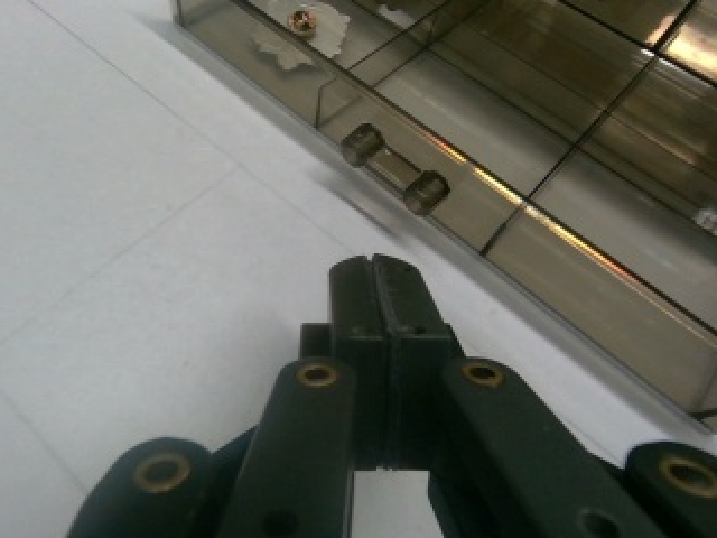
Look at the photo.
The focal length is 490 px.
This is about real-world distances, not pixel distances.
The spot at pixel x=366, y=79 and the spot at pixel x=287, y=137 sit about 2 inches from each other.
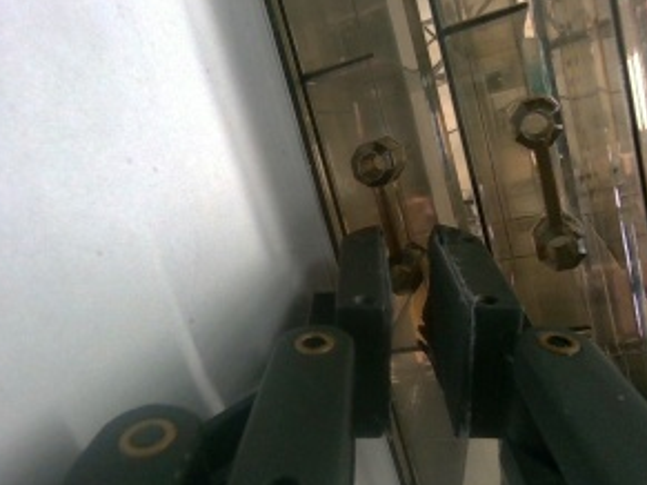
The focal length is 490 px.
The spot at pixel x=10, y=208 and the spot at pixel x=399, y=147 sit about 3 inches from each other.
